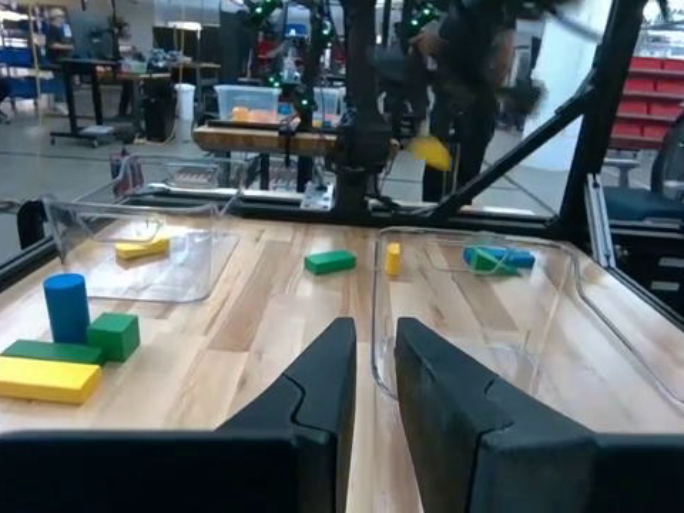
Prompt: For someone standing behind the camera and looking the same way, is the yellow block at (x=23, y=378) to their left or right?
Response: left

Prompt: If this picture were rotated 90 degrees counterclockwise, which of the blue block at (x=64, y=285) or the yellow block at (x=23, y=378) would be further left?
Response: the blue block

Prompt: If someone blew on the yellow block at (x=23, y=378) from the side facing away from the middle of the photo, which way would it drift in the image, left or right?
Response: right

